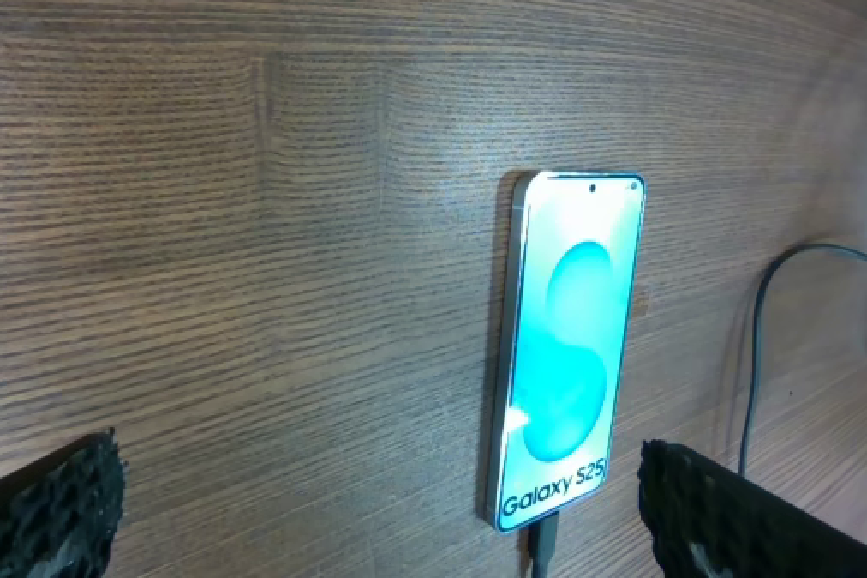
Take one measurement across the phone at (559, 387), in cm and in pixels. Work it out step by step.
True size ≈ 14.2 cm
Edges: (547, 513), (581, 173)
Apparent size = √((581 − 547)² + (513 − 173)²) = 342 px
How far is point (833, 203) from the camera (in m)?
0.37
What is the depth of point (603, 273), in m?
0.22
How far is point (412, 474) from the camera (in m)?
0.20
